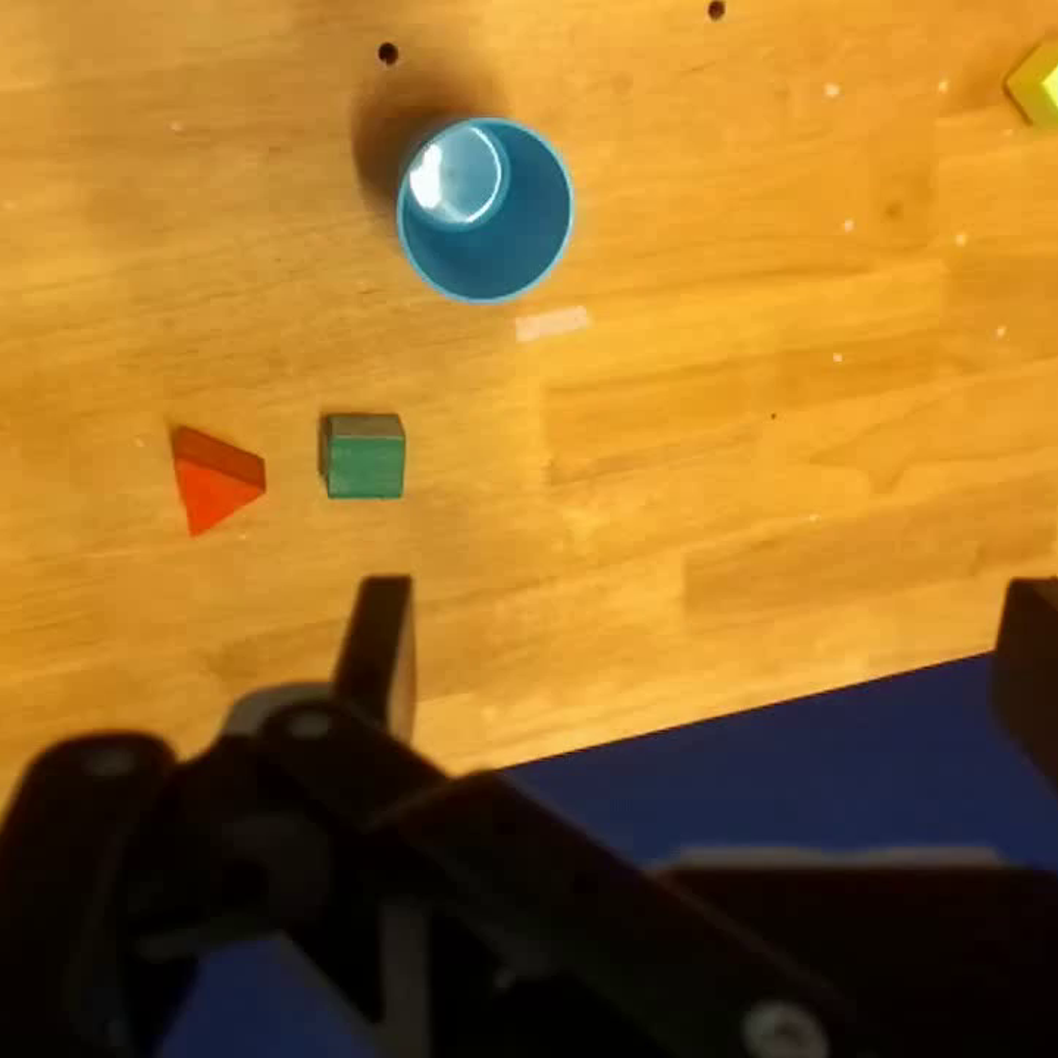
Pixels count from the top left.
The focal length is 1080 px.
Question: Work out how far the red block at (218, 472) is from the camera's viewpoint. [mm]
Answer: 546 mm

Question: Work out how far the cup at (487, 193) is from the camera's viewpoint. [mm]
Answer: 523 mm

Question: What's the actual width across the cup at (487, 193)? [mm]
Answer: 83 mm

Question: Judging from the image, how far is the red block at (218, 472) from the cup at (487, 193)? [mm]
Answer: 193 mm

